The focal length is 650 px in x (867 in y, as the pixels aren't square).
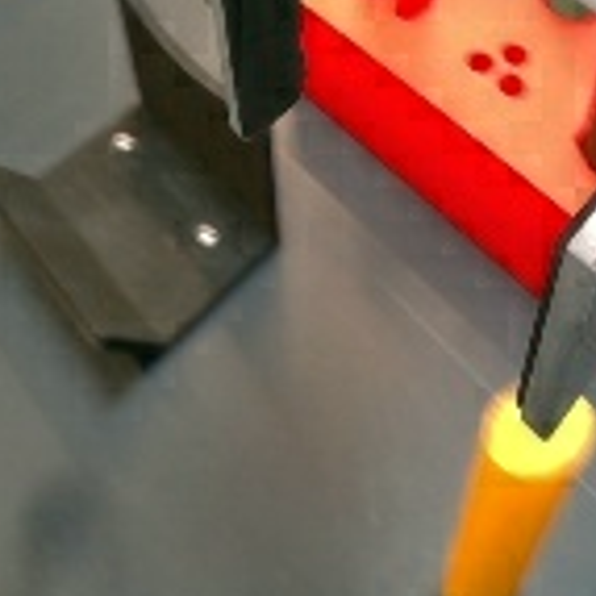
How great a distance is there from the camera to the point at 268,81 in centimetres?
16.4

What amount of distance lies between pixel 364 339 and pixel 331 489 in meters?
0.06

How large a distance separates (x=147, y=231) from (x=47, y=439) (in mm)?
97

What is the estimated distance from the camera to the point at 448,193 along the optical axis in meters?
0.35

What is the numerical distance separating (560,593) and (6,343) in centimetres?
27.6

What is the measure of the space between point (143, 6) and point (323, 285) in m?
0.14

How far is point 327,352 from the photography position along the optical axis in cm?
32.3

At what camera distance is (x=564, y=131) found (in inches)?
12.47

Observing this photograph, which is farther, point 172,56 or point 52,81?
point 52,81

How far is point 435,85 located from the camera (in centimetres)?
33.6

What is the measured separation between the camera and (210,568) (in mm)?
275

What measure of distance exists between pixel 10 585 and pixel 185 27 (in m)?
0.29

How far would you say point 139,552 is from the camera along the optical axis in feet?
0.92

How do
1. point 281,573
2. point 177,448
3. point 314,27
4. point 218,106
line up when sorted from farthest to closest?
point 314,27
point 218,106
point 177,448
point 281,573

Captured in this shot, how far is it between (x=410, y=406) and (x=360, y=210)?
9.8cm

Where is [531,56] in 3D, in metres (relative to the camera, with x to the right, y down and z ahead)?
(0.126, -0.098, 0.345)

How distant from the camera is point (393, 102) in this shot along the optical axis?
1.160ft

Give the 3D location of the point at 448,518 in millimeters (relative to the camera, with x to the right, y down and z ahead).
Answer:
(66, 73, 278)

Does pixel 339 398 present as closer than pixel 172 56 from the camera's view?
Yes

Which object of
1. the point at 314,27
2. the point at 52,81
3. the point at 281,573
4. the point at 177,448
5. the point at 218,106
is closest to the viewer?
the point at 281,573

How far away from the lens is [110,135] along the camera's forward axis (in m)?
0.39

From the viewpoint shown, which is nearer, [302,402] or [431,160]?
[302,402]

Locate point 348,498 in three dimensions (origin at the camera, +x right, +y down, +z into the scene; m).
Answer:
(0.022, 0.067, 0.285)
